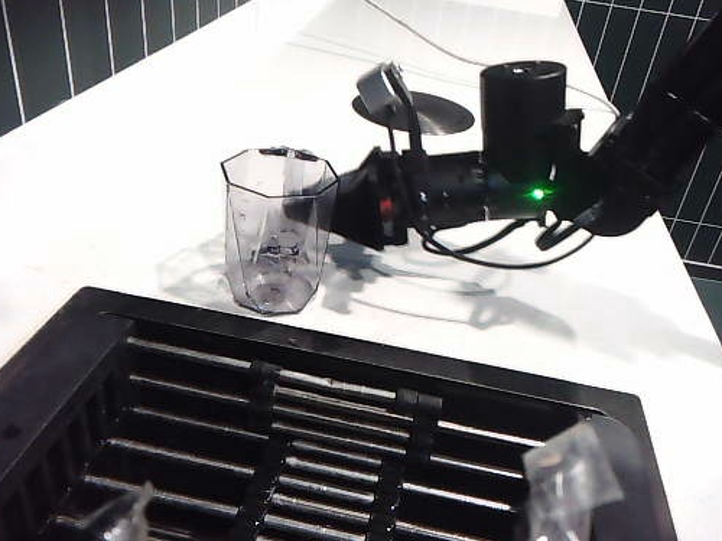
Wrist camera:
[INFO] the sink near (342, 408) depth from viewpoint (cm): 43.8
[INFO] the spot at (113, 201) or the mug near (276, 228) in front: mug near (276, 228)
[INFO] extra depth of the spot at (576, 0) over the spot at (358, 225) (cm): 121.6
